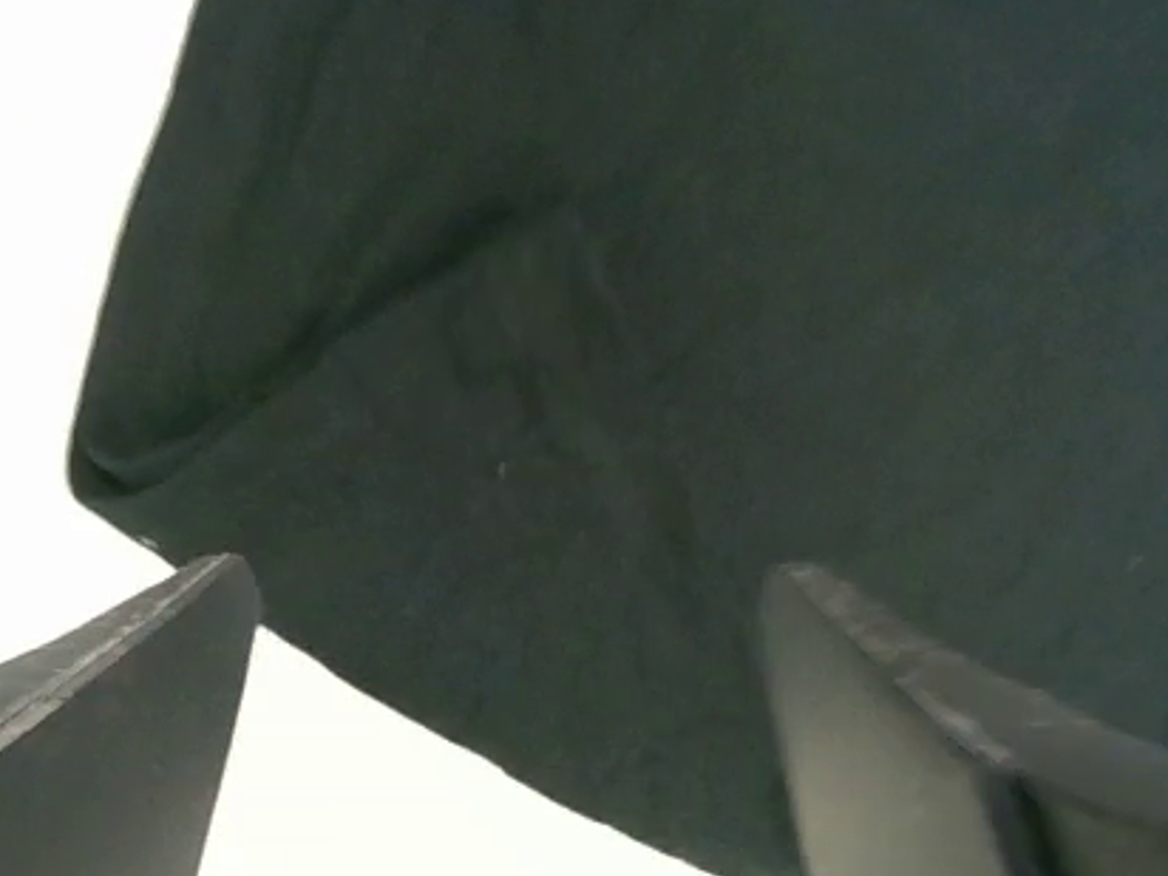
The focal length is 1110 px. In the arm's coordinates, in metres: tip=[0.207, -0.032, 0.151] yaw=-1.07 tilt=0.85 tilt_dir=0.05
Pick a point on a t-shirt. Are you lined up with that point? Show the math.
T-shirt: pixel (911, 177)
Where the gripper would land if lowered straight down: (281, 455)
Offset right in the image ~ 0.198 m
Offset up in the image ~ 0.077 m
Image right, in the arm's axes = (cos(yaw), sin(yaw)) = (cos(-1.07), sin(-1.07)) = (0.480, -0.877)
Image up, in the arm's axes = (-sin(yaw), cos(yaw)) = (0.877, 0.480)
Move = offset right * image right + offset up * image up = 0.198 * (0.480, -0.877) + 0.077 * (0.877, 0.480) = (0.163, -0.137) m
Target = tip + move = (0.207, -0.032) + (0.163, -0.137) = (0.370, -0.169) m
Distance to move = sqrt(0.163**2 + (-0.137)**2) = 0.213 m
Lined up (within 0.02 m)? 0.213 >= 0.02, so no
